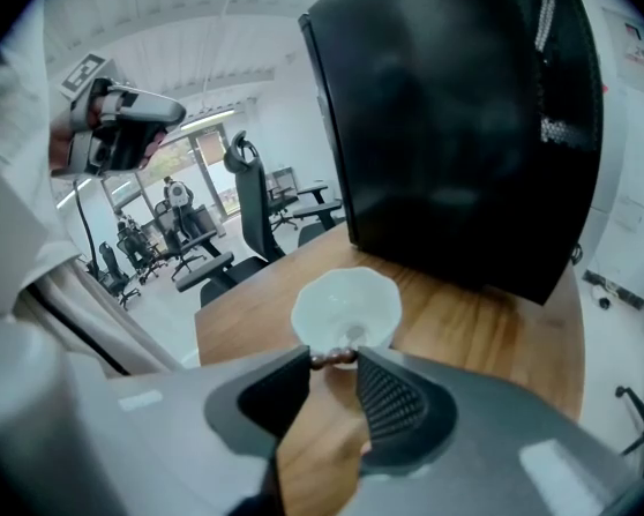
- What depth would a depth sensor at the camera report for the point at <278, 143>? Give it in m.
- 3.54 meters.
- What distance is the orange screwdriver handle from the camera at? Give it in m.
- Orange screwdriver handle not found.
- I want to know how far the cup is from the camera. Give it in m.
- 0.20 meters.
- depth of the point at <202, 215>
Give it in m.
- 3.11 meters.
